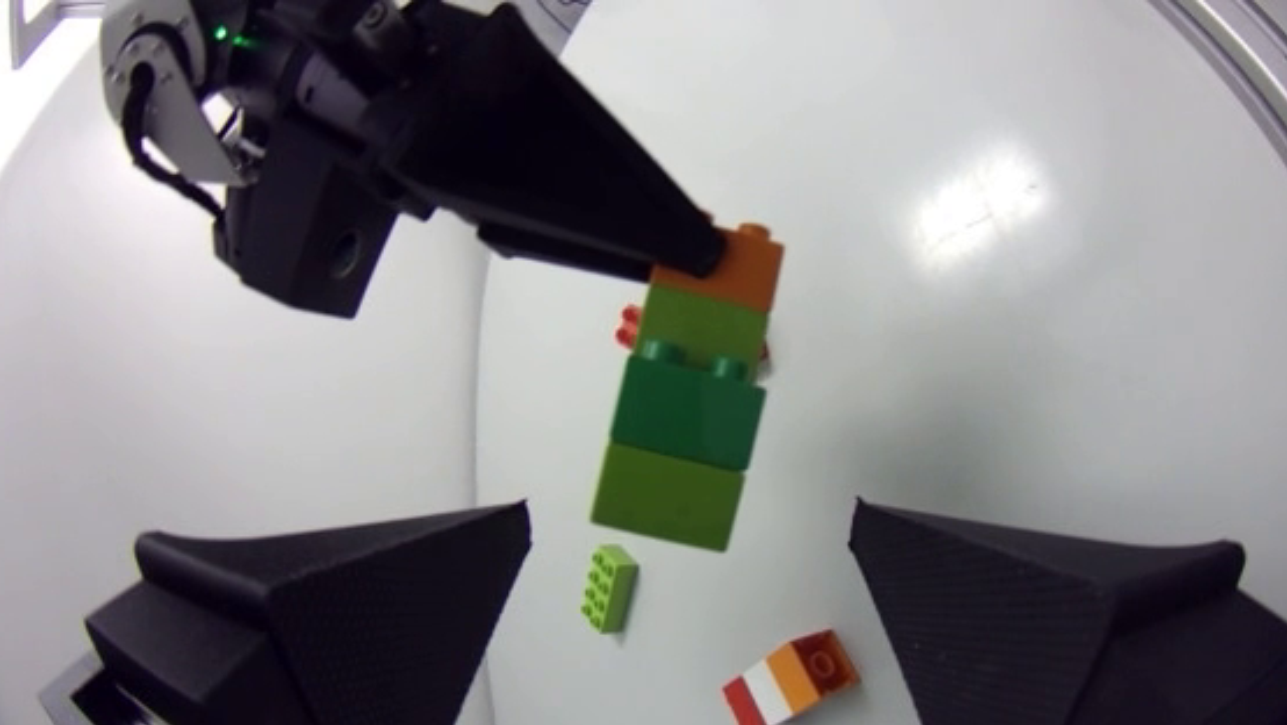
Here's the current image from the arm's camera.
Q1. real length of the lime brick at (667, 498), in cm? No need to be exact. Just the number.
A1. 3

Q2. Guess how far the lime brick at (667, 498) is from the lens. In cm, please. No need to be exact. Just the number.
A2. 11

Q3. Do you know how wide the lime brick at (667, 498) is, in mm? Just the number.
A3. 18

